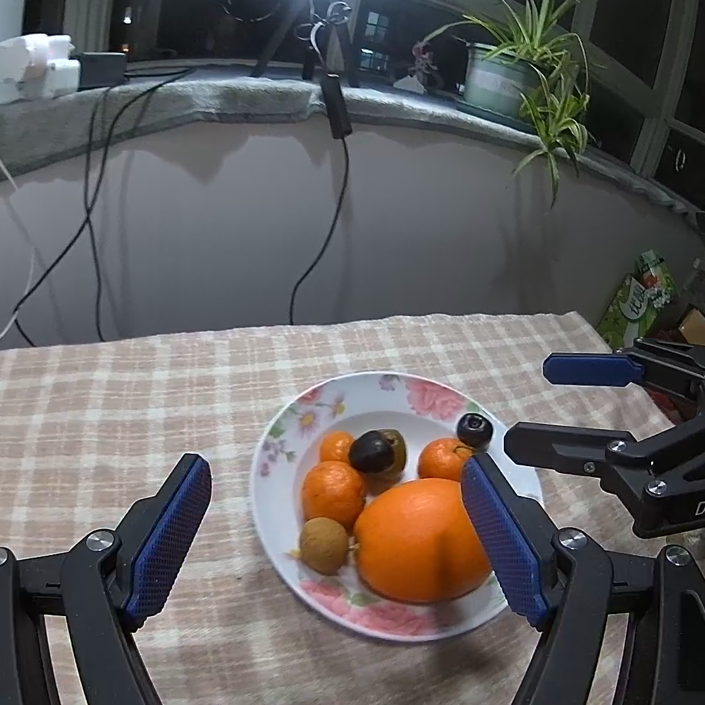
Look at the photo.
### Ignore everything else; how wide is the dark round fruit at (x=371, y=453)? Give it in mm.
24 mm

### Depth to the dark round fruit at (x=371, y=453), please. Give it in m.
0.211 m

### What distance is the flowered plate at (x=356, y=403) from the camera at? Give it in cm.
26.6 cm

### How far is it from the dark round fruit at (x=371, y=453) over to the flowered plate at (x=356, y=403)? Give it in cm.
5.9 cm

